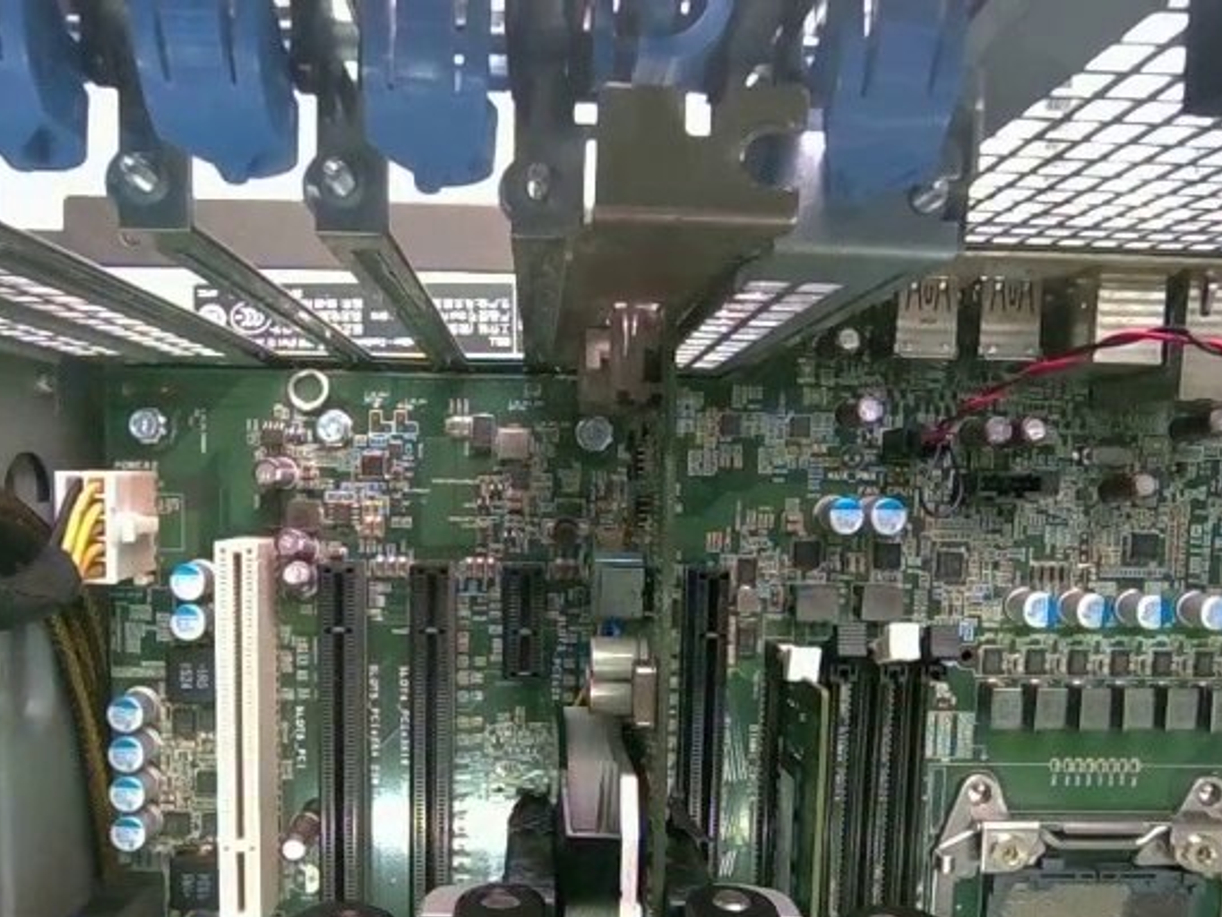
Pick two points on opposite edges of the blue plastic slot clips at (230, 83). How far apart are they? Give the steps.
Actual span: about 1.3 cm
Endpoints: (145, 99), (290, 72)
Span in pixels = sqrt((290 - 145)^2 + (99 - 72)^2) = 147 px
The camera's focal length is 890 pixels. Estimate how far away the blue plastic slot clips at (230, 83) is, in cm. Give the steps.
Depth = focal length * actual span / span in pixels = 890 * 1.3 / 147 = 7.9 cm
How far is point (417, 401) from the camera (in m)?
0.20
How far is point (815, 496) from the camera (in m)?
0.20
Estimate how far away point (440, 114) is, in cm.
8.1
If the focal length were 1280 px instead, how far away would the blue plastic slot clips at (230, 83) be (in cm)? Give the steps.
Depth = focal length * actual span / span in pixels = 1280 * 1.3 / 147 = 11.3 cm
